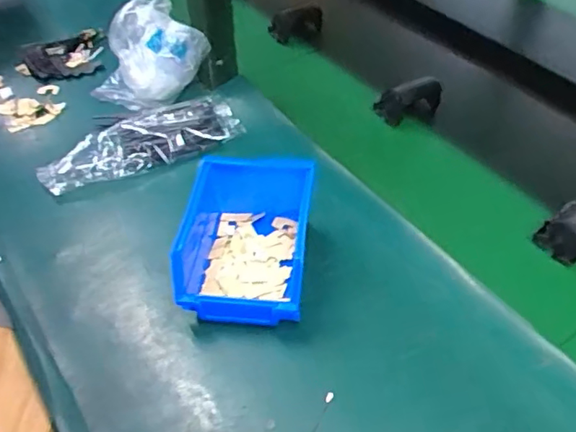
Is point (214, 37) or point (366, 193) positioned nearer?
point (366, 193)

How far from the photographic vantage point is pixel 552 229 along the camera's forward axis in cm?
53.3

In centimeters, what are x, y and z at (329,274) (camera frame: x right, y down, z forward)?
(3.9, 5.5, 53.1)

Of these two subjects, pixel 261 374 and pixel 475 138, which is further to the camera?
pixel 475 138

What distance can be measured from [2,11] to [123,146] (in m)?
0.44

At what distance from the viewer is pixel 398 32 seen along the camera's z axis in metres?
0.83

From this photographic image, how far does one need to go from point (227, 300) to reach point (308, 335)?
0.08 metres

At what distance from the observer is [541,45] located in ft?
2.81

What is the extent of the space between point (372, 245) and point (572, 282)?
0.18m

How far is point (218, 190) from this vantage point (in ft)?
1.80

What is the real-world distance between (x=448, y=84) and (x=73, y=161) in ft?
1.64

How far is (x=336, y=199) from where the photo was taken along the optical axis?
58.0cm

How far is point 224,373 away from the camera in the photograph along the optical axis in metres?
0.47

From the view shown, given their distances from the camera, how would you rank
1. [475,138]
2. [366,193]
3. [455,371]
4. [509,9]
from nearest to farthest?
[455,371], [366,193], [475,138], [509,9]

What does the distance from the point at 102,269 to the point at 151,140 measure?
0.16 m

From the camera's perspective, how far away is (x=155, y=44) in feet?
2.22

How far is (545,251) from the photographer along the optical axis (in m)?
0.54

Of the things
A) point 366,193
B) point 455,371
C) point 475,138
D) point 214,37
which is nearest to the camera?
point 455,371

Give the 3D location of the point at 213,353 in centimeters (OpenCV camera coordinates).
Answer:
(-6.4, 11.8, 48.3)

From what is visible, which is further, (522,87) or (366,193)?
(522,87)

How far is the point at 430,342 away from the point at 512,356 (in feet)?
0.21

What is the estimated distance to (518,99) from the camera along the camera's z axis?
2.426ft

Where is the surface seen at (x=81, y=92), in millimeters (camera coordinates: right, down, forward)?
(-271, -163, 740)
